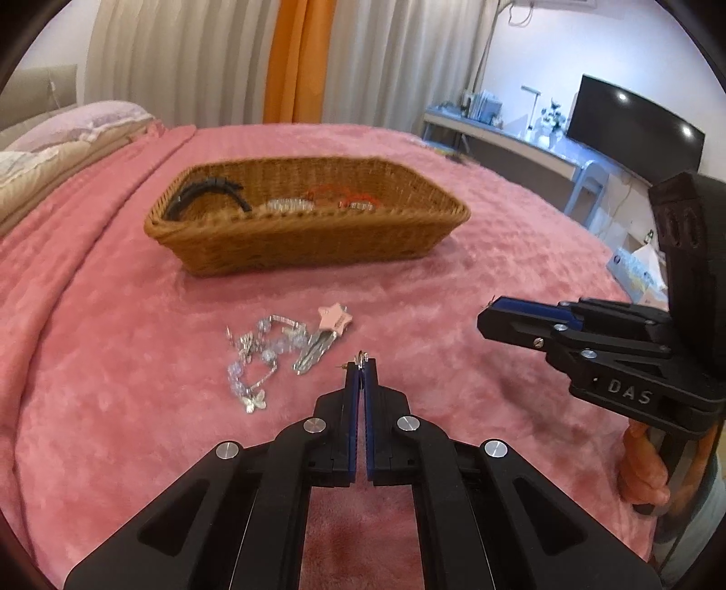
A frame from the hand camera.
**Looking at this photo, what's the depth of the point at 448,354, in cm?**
18.3 cm

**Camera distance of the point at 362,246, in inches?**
9.2 in

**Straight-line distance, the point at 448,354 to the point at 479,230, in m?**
0.249 m

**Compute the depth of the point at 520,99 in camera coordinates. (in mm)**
1486 mm

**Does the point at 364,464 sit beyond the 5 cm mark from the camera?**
Yes

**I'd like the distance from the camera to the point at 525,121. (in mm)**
1527 mm

